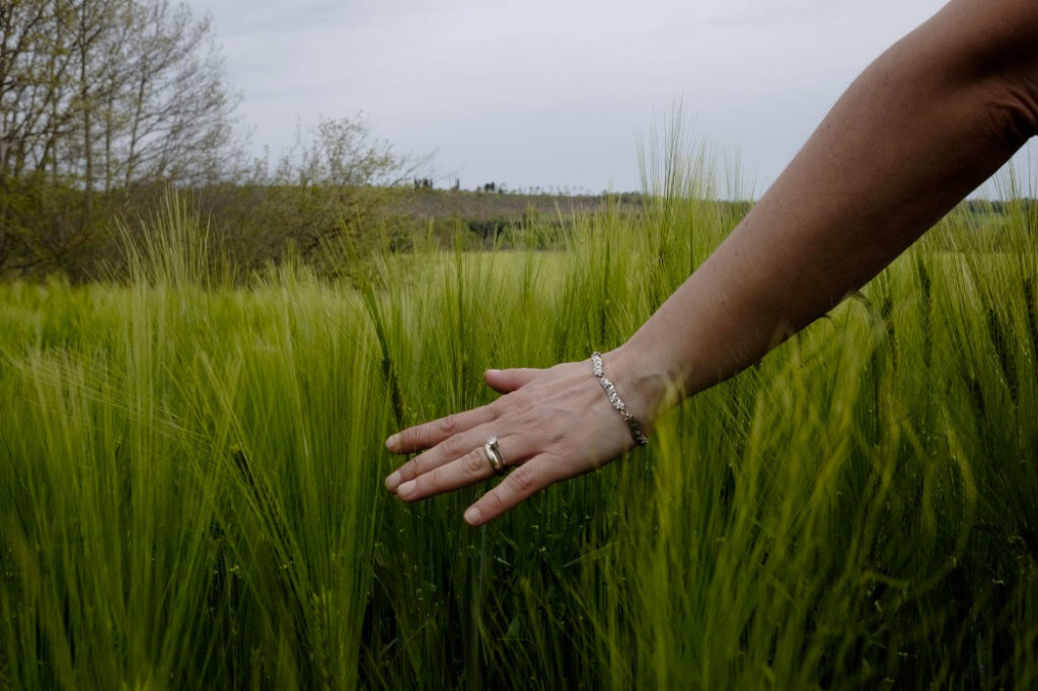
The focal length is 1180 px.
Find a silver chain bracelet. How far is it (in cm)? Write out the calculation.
Pixel: (616, 399)
Edge pixels: (591, 354), (645, 445)
Apparent size = √((645 − 591)² + (445 − 354)²) = 106 px
True size ≈ 6.8 cm
Depth = focal length × true size / apparent size = 1180 × 6.8 / 106 = 75.7 cm
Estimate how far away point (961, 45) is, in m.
0.653
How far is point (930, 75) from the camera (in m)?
0.658
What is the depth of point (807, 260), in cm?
69.0
